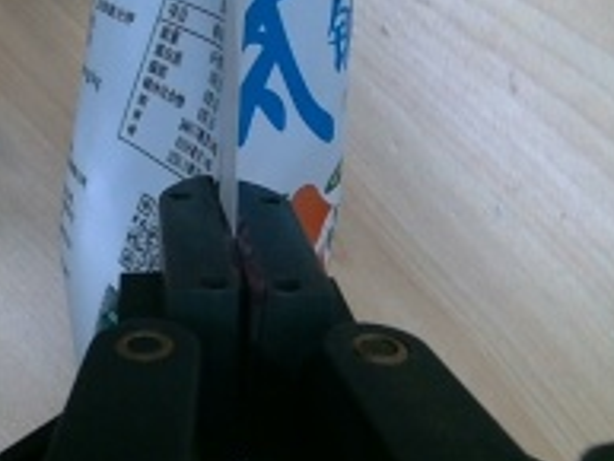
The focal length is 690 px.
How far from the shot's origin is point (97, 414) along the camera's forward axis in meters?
0.059

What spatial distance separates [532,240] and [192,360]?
204mm

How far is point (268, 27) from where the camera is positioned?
0.333 ft

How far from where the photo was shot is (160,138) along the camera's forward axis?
4.49 inches

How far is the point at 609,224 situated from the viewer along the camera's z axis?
0.848 feet

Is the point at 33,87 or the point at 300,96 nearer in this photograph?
the point at 300,96

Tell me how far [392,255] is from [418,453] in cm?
18.5

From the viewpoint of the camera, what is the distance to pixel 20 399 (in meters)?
0.222

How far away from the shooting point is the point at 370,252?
242 mm

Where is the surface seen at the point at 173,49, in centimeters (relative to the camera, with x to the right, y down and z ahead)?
(-2.1, -2.8, 10.6)

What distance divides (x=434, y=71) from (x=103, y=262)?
15.3cm

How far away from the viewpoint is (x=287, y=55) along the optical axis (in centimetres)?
10.8

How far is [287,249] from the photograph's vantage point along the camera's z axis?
8.9 centimetres

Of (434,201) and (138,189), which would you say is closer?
(138,189)

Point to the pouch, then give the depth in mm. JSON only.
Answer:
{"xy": [237, 23], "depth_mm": 95}

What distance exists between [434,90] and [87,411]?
20.3 cm

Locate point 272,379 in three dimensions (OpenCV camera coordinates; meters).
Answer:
(-0.004, 0.017, 0.080)

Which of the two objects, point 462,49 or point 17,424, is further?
point 462,49
